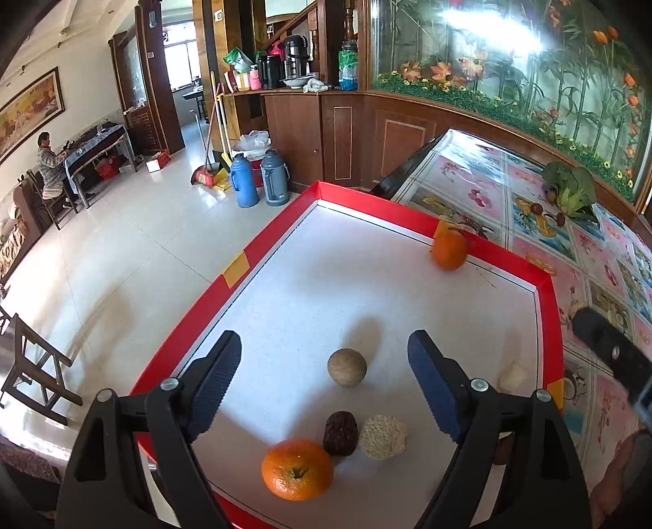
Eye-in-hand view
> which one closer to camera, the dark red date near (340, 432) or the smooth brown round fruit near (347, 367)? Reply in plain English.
Of the dark red date near (340, 432) and the smooth brown round fruit near (347, 367), the shallower in depth is the dark red date.
